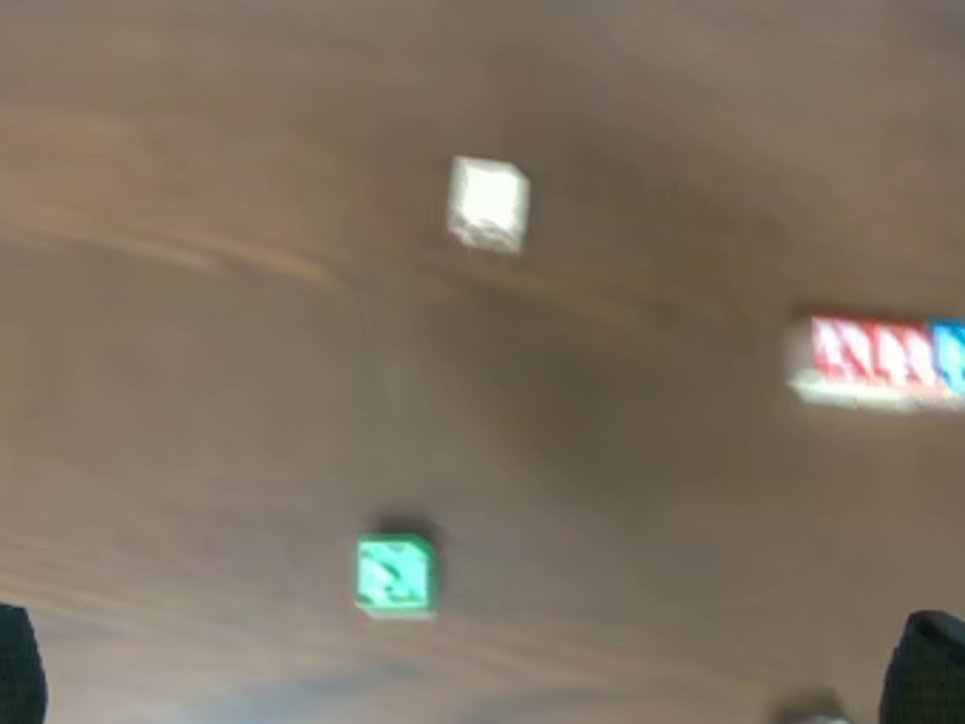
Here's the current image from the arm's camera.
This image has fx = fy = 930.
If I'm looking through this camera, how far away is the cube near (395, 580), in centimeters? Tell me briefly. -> Estimated at 40.0 centimetres.
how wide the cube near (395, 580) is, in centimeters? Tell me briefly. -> Approximately 3.3 centimetres.
